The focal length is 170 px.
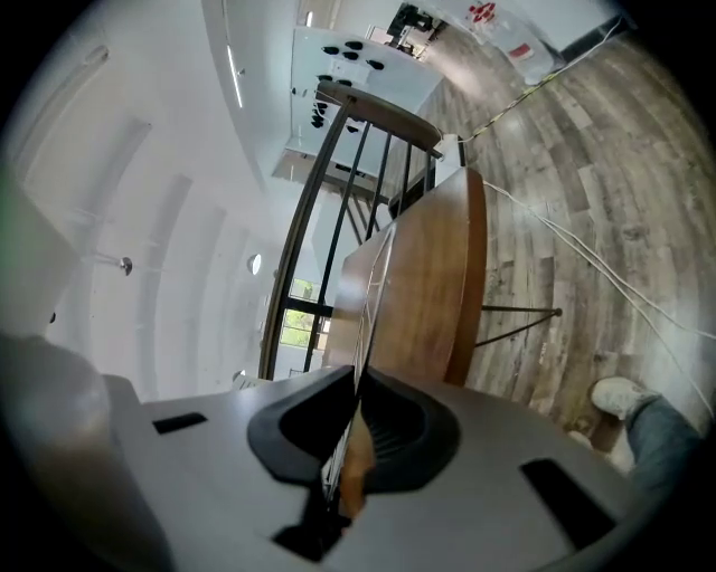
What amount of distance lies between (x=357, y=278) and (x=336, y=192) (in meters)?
2.476

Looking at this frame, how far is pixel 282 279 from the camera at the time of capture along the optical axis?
2.498 ft

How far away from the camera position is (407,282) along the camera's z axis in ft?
0.683

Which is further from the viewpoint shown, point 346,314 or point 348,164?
point 348,164

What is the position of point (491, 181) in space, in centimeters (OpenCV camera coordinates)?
(85.3, -64.8, 80.7)

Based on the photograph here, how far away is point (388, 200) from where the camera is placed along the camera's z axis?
8.314ft

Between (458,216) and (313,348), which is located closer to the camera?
(458,216)

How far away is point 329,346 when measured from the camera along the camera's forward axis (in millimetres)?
605

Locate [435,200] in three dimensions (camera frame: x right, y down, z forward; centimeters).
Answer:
(9.3, -9.9, 17.9)

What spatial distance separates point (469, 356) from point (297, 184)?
13.200ft

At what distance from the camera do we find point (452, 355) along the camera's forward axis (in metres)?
0.118

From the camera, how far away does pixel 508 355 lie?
56.1 centimetres

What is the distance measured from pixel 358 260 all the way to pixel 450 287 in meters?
0.367

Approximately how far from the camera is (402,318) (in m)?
0.200

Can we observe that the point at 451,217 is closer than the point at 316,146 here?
Yes

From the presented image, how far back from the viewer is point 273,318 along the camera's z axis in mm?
745

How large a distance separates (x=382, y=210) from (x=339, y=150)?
7.308 feet
